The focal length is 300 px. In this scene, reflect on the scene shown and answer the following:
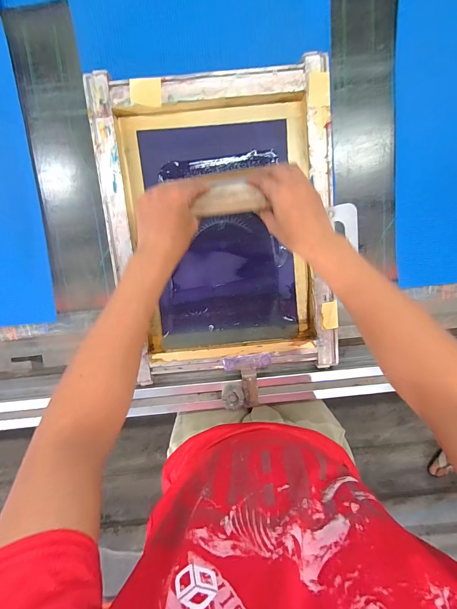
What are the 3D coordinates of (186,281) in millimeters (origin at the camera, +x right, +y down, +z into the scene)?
(-75, -40, 536)

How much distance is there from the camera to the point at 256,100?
47.5 cm

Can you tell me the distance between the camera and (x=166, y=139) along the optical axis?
1.626ft

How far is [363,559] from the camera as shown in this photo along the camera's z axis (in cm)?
22.7

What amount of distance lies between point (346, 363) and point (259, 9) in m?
0.645

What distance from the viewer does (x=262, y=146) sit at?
0.504 meters

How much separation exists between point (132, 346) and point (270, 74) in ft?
1.464

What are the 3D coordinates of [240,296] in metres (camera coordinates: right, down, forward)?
(0.021, -0.014, 0.546)

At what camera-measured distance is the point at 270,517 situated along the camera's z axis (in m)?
0.284

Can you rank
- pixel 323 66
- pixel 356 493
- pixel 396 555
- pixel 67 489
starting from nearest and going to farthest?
pixel 396 555, pixel 67 489, pixel 356 493, pixel 323 66

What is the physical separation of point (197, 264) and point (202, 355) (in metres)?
0.161

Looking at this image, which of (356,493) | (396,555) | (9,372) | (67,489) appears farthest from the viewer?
(9,372)

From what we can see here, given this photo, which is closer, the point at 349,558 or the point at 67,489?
the point at 349,558

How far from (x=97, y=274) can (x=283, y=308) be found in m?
0.337

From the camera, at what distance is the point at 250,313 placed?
21.68 inches

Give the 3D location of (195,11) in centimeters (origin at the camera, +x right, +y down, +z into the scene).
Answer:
(-5.6, -49.0, 50.9)

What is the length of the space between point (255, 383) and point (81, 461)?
315 mm

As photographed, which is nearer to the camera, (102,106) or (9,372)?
(102,106)

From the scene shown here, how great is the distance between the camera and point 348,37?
474mm

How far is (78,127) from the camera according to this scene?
49.4 centimetres

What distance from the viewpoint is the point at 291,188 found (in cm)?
38.9

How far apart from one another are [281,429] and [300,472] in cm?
16.4
